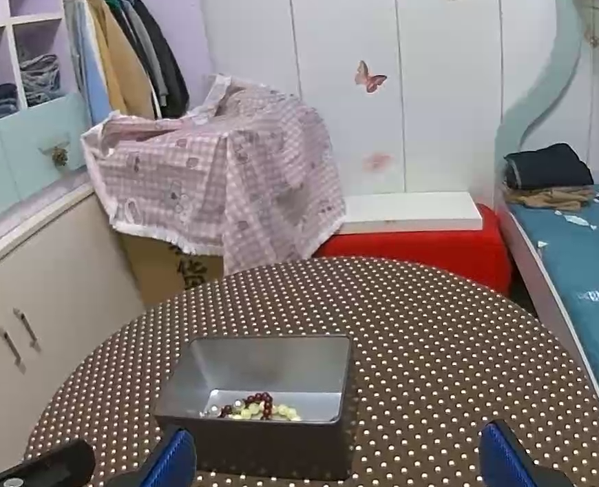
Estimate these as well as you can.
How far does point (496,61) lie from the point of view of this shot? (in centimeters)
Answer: around 143.1 centimeters
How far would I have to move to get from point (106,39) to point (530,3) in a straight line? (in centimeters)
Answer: around 151.3 centimeters
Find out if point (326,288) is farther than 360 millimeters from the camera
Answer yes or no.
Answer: yes
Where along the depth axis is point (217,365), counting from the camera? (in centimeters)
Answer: around 37.0 centimeters
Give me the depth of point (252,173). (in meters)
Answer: around 1.111 meters
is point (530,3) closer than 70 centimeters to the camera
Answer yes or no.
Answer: no
